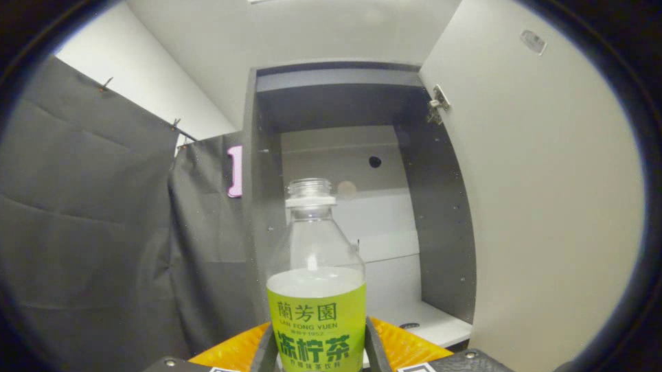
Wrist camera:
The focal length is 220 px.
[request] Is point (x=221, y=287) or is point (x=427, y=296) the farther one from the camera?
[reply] point (x=221, y=287)
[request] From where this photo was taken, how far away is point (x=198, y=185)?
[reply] 102.2 cm
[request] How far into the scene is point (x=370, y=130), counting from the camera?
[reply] 71.1 cm
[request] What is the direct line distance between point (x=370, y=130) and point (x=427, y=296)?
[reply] 61.3 cm
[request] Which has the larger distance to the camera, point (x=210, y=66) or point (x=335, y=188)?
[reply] point (x=210, y=66)
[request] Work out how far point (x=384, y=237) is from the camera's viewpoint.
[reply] 59.8 cm
